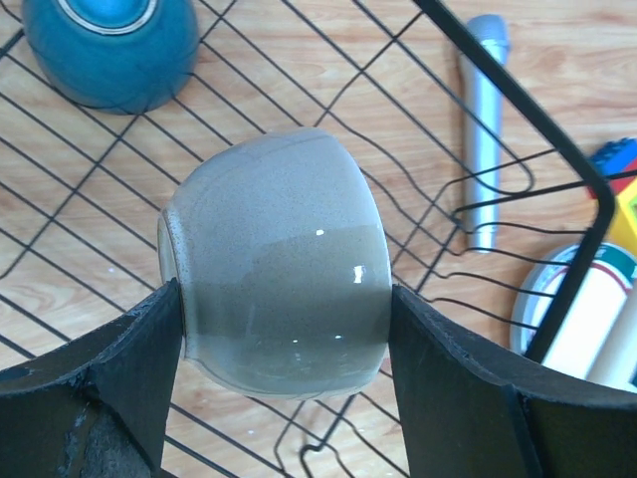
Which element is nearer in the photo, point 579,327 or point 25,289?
point 25,289

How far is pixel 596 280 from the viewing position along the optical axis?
0.490 metres

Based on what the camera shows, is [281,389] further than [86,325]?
No

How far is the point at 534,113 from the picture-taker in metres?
0.293

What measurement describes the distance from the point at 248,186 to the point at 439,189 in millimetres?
341

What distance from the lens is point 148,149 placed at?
348 mm

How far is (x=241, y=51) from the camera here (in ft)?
1.241

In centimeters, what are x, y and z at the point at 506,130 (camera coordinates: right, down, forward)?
(20.3, -11.7, 48.0)

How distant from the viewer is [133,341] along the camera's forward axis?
0.093 meters

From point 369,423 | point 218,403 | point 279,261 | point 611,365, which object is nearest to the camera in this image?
point 279,261

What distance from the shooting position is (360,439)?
408 millimetres

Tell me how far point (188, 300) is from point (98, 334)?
0.133 feet

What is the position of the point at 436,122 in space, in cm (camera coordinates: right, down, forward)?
(12.0, -11.9, 44.9)

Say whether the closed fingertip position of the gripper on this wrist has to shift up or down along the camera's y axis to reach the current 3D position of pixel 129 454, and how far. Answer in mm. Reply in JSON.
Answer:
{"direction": "down", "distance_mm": 29}

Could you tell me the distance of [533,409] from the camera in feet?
0.209

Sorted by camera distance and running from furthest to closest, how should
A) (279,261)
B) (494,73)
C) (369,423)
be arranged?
(369,423) → (494,73) → (279,261)

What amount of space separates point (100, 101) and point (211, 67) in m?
0.107

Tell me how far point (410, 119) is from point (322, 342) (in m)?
0.350

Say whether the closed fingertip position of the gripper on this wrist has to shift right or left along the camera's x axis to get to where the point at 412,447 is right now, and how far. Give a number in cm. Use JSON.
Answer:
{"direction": "right", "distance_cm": 3.7}

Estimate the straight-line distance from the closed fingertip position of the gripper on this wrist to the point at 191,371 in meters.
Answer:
0.247

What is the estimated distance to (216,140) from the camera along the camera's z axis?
369 millimetres

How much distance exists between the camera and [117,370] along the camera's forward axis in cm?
8.5

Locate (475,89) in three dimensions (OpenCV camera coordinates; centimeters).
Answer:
(15.4, -14.8, 43.5)

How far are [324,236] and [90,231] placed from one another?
10.66 inches

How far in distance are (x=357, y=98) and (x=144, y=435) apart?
1.230 feet

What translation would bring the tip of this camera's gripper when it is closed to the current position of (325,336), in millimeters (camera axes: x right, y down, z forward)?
(13, 12, -13)

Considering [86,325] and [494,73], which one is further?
[86,325]
